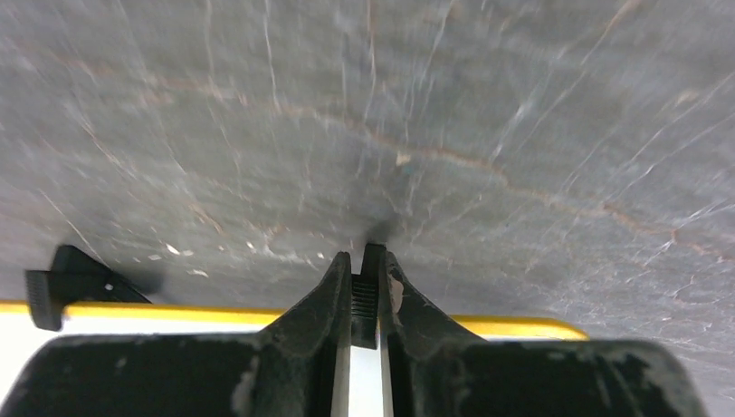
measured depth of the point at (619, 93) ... 9.0cm
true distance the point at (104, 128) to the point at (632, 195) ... 16.3cm
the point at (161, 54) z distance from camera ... 9.5cm
